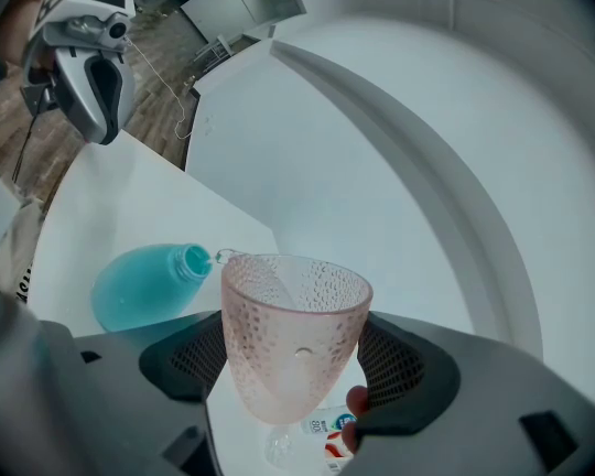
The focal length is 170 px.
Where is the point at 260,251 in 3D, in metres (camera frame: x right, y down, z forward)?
(-0.115, 0.043, 0.509)

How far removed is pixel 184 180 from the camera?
0.987 feet

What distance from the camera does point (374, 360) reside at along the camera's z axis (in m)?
0.069

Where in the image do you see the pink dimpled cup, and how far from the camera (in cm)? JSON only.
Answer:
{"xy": [293, 332], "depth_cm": 5.9}

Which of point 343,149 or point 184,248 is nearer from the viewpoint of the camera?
point 184,248

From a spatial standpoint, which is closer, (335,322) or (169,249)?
(335,322)

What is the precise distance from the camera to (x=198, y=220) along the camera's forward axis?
0.307 m

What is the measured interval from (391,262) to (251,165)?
88.8cm

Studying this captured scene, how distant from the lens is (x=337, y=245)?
0.621m

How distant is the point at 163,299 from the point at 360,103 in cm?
118.5

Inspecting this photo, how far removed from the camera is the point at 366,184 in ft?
2.127

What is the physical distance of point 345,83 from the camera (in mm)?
820

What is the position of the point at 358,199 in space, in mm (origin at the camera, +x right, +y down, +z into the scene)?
(248, -153, 642)

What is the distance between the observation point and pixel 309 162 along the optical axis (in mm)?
783

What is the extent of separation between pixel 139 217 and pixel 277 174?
0.726 metres

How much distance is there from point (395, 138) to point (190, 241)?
90.4 centimetres

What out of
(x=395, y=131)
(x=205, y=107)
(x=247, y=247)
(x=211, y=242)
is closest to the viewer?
(x=211, y=242)

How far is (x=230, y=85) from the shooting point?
5.375ft
